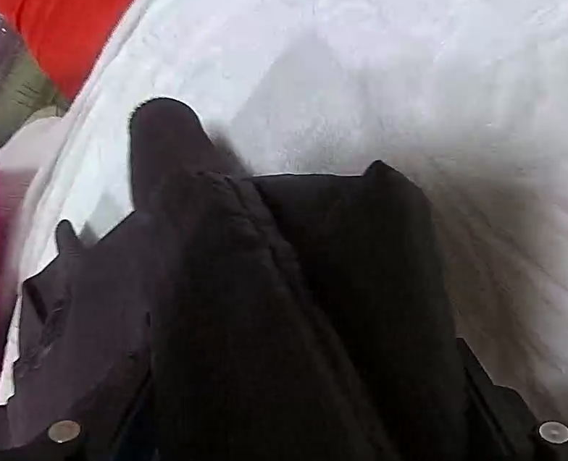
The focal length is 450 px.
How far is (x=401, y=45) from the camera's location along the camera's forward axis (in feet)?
0.53

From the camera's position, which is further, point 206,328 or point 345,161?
point 345,161

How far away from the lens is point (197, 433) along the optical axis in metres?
0.08

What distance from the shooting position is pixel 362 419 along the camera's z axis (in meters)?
0.08

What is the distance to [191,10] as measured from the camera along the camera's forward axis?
1.051ft

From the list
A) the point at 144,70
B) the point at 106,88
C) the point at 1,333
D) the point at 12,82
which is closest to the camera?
the point at 144,70

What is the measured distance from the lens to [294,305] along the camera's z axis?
0.09 m

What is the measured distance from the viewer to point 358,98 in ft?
0.56

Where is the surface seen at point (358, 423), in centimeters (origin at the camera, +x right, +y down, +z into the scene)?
(1.4, 3.6, 7.7)

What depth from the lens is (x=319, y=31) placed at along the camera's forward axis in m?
0.20

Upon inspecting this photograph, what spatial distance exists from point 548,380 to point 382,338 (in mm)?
56

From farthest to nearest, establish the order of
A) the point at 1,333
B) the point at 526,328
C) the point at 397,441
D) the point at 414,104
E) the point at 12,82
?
the point at 12,82 > the point at 1,333 > the point at 414,104 > the point at 526,328 > the point at 397,441

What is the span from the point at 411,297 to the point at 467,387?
0.02m

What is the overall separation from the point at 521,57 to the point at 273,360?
12.4 cm

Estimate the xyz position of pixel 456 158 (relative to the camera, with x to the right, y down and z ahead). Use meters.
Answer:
(0.056, -0.023, 0.136)

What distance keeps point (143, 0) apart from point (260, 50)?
0.984 ft

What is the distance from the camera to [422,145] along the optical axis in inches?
5.73

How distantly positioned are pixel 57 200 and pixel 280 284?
400 millimetres

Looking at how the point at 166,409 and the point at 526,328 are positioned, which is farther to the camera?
the point at 526,328

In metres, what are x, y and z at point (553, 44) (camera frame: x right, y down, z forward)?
(0.089, -0.061, 0.118)

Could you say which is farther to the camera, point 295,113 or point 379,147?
point 295,113

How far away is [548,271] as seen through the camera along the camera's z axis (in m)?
0.11

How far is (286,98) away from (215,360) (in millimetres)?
144
